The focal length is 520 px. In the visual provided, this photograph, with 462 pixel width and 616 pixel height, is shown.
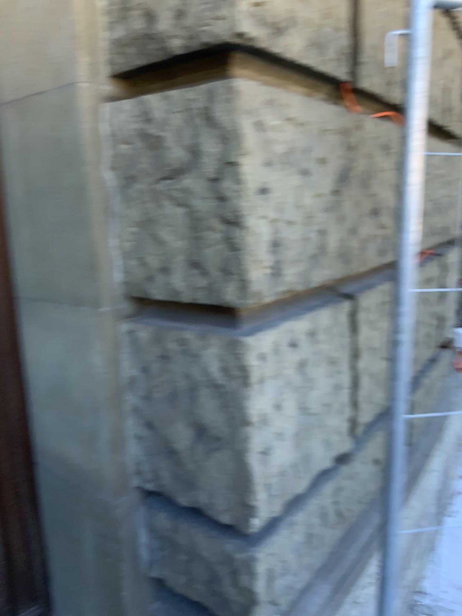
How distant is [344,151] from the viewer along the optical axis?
4.49ft

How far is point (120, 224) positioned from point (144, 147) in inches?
7.5

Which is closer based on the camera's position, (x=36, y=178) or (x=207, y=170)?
(x=207, y=170)

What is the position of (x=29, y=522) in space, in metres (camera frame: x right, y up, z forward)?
(-0.62, -0.66, 1.59)

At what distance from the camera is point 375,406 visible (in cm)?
172

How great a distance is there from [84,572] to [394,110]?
171 cm

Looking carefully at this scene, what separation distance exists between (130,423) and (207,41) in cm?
90

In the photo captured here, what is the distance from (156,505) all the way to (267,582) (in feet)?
1.17

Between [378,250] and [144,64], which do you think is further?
[378,250]

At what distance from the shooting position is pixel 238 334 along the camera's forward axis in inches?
43.5

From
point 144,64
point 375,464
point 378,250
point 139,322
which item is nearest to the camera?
point 144,64

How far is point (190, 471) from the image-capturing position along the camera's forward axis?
4.11 feet

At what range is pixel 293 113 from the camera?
3.75ft

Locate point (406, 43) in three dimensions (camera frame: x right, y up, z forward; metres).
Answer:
(0.48, 0.72, 1.41)

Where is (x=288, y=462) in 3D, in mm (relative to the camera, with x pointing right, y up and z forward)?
(136, -374, 1245)

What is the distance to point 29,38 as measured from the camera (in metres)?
1.23

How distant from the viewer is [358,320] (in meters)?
1.52

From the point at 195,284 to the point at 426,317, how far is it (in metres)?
1.68

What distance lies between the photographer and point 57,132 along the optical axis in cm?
122

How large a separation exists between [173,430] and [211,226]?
52cm

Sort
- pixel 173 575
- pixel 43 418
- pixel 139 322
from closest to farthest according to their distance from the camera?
pixel 139 322
pixel 173 575
pixel 43 418

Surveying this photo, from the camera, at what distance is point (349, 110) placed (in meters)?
1.41
